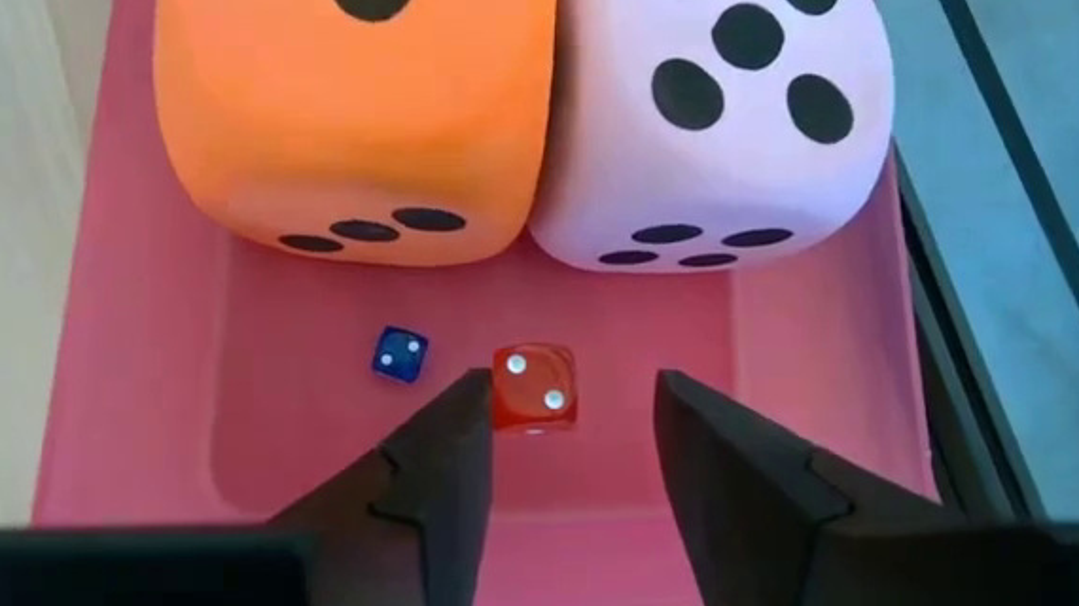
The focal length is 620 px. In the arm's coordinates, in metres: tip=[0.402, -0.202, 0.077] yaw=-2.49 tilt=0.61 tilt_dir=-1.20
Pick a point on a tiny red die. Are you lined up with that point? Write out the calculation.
Tiny red die: pixel (534, 389)
Going straight down, the gripper lands at: (581, 399)
Gap right in the image ≈ -0.009 m
Gap up in the image ≈ 0.001 m
Image right, in the arm's axes = (cos(yaw), sin(yaw)) = (cos(-2.49), sin(-2.49)) = (-0.795, -0.606)
Image up, in the arm's axes = (-sin(yaw), cos(yaw)) = (0.606, -0.795)
Move = gap right × image right + gap up × image up = -0.009 × (-0.795, -0.606) + 0.001 × (0.606, -0.795) = (0.008, 0.005) m
New position = tip + move = (0.402, -0.202) + (0.008, 0.005) = (0.410, -0.197) m
Length of the move = √(0.008² + 0.005²) = 0.009 m
Lined up (within 0.02 m)? 0.009 < 0.02, so yes
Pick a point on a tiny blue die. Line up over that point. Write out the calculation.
Tiny blue die: pixel (400, 351)
Going straight down, the gripper lands at: (581, 399)
Gap right in the image ≈ -0.032 m
Gap up in the image ≈ 0.017 m
Image right, in the arm's axes = (cos(yaw), sin(yaw)) = (cos(-2.49), sin(-2.49)) = (-0.795, -0.606)
Image up, in the arm's axes = (-sin(yaw), cos(yaw)) = (0.606, -0.795)
Move = gap right × image right + gap up × image up = -0.032 × (-0.795, -0.606) + 0.017 × (0.606, -0.795) = (0.036, 0.006) m
New position = tip + move = (0.402, -0.202) + (0.036, 0.006) = (0.438, -0.196) m
Length of the move = √(0.036² + 0.006²) = 0.036 m
Already lined up (within 0.02 m)? 0.036 ≥ 0.02, so no
